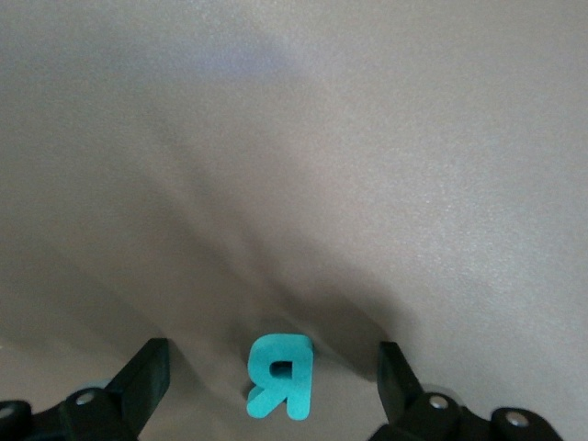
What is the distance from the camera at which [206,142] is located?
0.413 ft

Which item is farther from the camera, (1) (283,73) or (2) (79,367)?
(2) (79,367)

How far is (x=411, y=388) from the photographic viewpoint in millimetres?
115

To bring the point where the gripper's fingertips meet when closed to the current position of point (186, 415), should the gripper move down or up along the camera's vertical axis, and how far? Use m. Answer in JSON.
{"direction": "down", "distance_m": 0.019}

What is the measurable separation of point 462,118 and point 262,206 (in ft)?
0.25

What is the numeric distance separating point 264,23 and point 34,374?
16.5 cm

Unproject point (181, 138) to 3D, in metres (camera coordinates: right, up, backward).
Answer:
(-0.041, 0.030, -0.126)

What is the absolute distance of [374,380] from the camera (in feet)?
0.48

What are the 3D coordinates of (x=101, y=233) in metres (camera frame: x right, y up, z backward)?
(-0.074, -0.004, -0.134)

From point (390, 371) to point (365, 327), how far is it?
0.74 inches

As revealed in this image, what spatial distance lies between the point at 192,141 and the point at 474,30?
103 millimetres

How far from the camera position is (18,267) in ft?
0.45

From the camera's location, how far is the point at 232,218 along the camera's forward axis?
13.1 cm

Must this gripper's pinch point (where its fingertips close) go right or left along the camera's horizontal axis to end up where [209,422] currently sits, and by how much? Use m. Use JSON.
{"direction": "left", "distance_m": 0.027}

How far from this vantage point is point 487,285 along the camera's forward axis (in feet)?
0.45

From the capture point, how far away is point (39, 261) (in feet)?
0.45

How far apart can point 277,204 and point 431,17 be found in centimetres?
8.1

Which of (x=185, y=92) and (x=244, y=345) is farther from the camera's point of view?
(x=244, y=345)

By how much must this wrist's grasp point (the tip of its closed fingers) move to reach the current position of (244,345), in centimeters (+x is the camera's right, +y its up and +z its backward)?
(-1.1, 1.3, 2.1)

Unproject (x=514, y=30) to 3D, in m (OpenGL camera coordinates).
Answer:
(0.072, 0.064, -0.117)

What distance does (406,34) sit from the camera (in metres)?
0.12

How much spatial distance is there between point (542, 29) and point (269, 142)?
0.322ft

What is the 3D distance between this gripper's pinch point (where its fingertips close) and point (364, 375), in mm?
42

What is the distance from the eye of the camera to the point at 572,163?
0.415 ft
